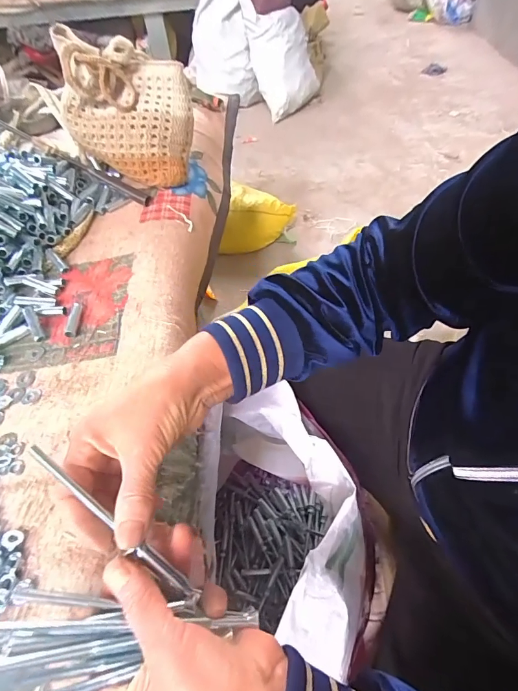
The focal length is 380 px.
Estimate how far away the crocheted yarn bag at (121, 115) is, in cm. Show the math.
Opposite edges: (54, 25), (183, 183)
Actual size ≈ 30.5 cm
Size in pixels = sqrt((183 - 54)^2 + (183 - 25)^2) = 204 px
Depth = focal length * actual size / size in pixels = 380 * 30.5 / 204 = 56.8 cm
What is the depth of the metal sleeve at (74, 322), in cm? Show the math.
Opposite edges: (78, 302), (69, 337)
Actual size ≈ 4.1 cm
Size in pixels = sqrt((78 - 69)^2 + (337 - 302)^2) = 36 px
Depth = focal length * actual size / size in pixels = 380 * 4.1 / 36 = 43.3 cm
